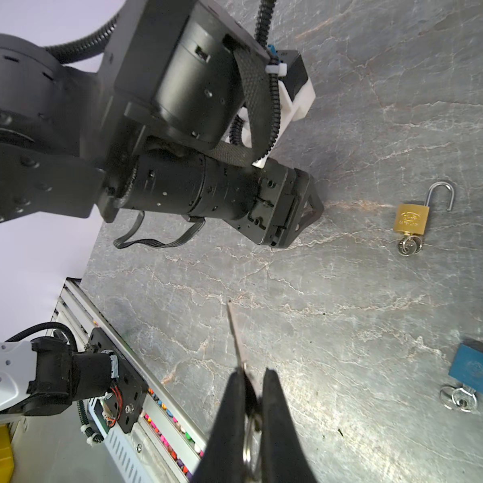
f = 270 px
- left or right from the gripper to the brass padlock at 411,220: right
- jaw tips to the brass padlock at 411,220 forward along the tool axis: 155 mm
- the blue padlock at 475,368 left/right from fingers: 162 mm to the right
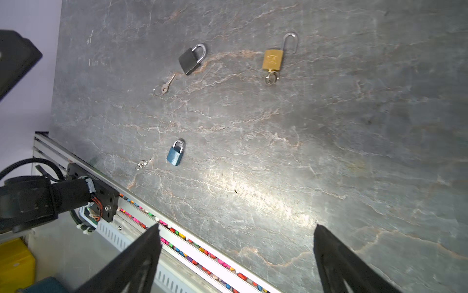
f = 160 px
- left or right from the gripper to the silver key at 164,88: left
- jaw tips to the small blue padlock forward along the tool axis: 190 mm
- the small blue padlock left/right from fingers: 107 mm to the left
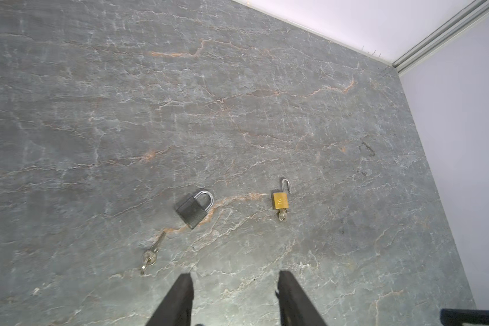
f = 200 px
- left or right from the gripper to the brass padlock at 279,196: right
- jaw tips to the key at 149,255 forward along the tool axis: 112 mm
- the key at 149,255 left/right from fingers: 98 mm to the left
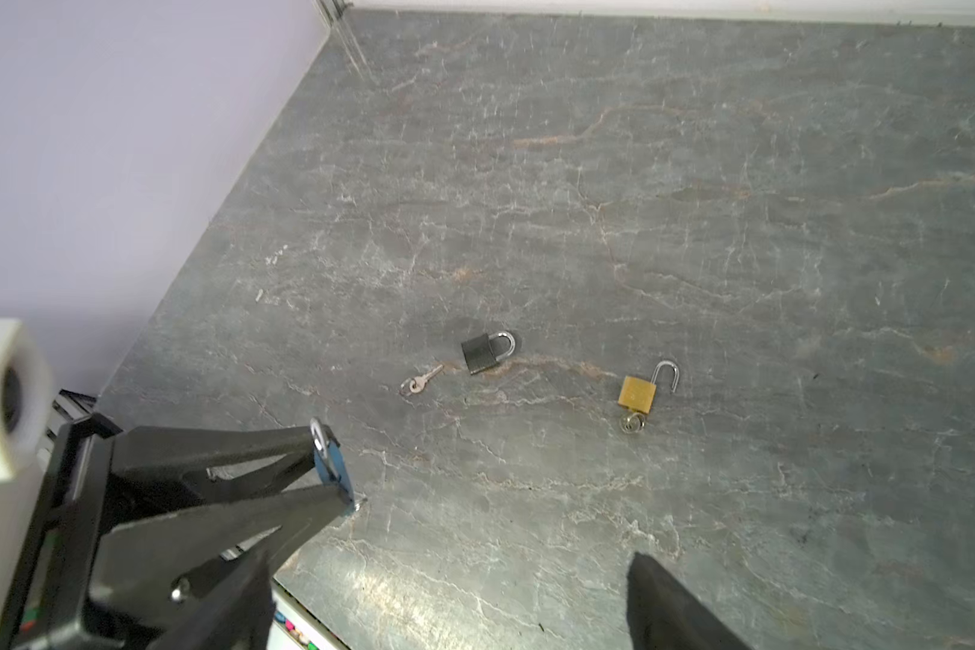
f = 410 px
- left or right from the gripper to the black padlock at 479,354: right
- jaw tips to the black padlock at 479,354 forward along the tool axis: 284 mm
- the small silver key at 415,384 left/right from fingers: 29 mm to the left
